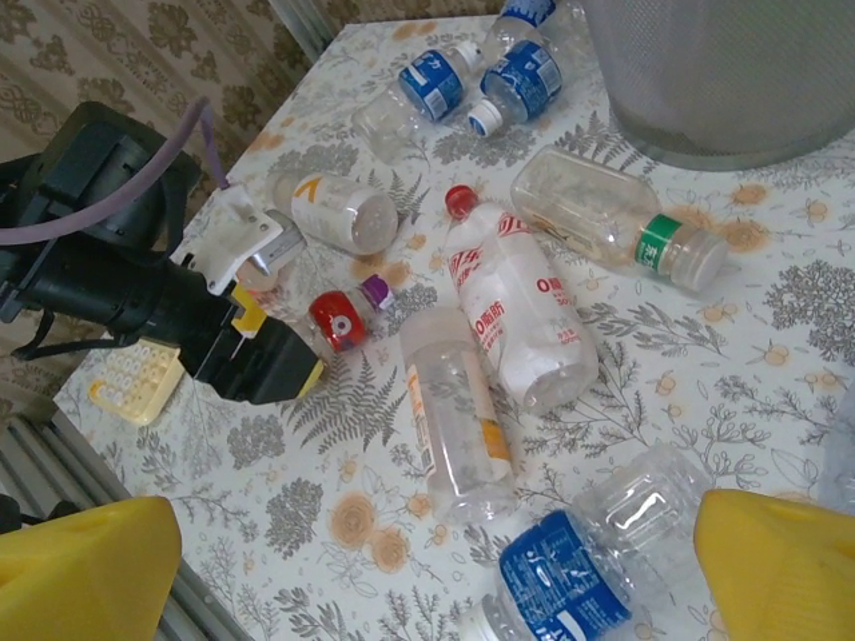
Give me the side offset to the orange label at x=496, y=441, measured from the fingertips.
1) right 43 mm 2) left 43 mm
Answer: 1
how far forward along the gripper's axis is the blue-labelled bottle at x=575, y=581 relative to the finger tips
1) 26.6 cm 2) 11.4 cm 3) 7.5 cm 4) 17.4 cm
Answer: 2
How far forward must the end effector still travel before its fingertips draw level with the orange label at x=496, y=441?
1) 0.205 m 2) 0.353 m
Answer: 1
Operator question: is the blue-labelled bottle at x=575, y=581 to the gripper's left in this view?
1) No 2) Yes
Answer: 1
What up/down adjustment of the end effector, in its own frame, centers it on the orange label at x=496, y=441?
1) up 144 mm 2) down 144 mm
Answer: 2
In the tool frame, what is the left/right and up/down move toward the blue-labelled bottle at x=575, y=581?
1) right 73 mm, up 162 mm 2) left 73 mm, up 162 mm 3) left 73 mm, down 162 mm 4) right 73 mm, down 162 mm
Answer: 4
